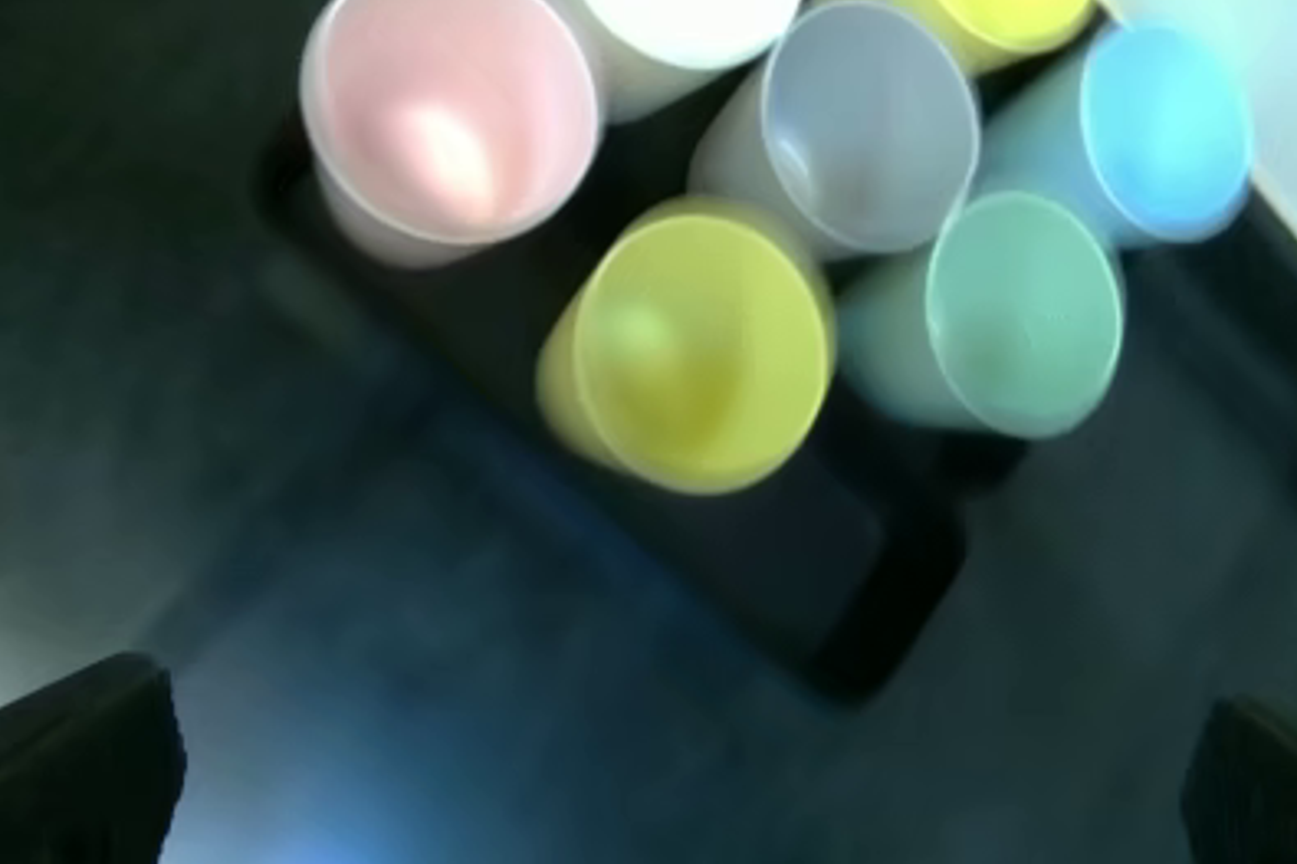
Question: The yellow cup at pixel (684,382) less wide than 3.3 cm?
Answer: No.

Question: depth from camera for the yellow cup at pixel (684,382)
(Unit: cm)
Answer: 31.5 cm.

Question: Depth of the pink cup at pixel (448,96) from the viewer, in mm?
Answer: 300 mm.

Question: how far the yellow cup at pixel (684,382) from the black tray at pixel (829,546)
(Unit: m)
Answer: 0.122 m.

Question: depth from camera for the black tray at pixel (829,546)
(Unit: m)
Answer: 0.403 m.

